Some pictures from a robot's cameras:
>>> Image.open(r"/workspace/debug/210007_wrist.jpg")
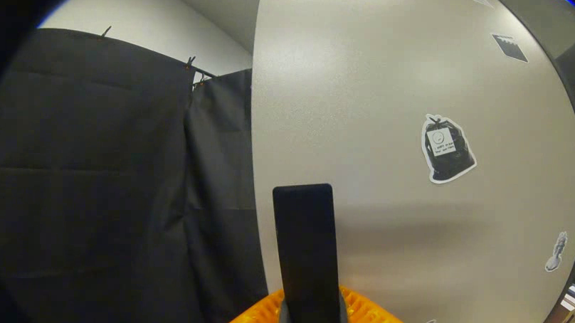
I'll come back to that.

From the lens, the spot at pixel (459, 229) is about 14.7 centimetres away.
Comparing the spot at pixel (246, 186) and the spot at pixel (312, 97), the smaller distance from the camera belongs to the spot at pixel (312, 97).
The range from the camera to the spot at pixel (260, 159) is 18.9 centimetres.
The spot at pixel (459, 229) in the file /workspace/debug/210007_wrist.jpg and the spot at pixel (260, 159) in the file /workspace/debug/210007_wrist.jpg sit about 18.0 centimetres from each other.
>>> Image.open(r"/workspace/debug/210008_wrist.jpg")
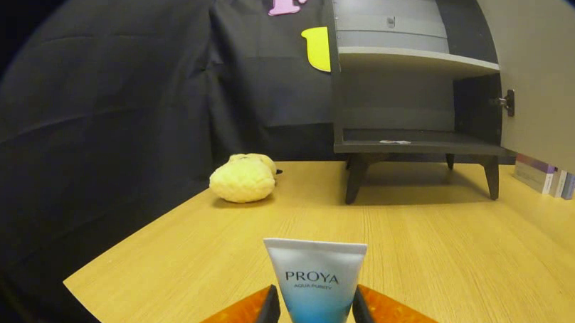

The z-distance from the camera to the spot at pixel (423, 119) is 29.1 centimetres.
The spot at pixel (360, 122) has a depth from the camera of 32.0 centimetres.
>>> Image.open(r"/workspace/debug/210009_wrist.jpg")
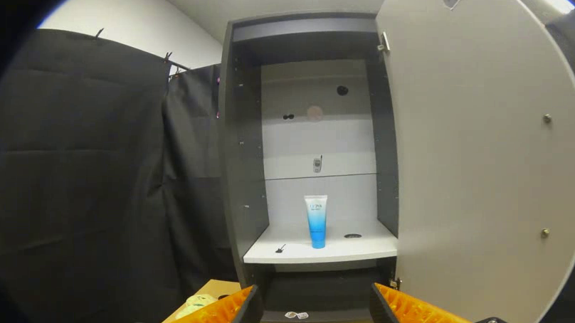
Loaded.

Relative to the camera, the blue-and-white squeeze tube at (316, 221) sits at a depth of 49.0 centimetres.
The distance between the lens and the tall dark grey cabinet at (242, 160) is 56.8 centimetres.
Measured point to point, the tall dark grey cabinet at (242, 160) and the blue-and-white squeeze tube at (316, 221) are 24.5 centimetres apart.
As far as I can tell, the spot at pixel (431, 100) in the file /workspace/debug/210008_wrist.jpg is 27.9 centimetres from the camera.
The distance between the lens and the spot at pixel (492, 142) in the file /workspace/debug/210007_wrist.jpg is 15.0 centimetres.
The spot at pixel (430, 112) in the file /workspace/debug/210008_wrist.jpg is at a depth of 28.4 centimetres.
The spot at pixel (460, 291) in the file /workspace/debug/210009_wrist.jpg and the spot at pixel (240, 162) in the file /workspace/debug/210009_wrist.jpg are 53.4 centimetres apart.
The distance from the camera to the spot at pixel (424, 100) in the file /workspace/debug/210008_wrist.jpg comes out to 28.2 centimetres.
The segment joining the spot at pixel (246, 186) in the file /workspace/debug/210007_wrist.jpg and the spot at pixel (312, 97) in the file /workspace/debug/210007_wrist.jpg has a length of 32.6 centimetres.
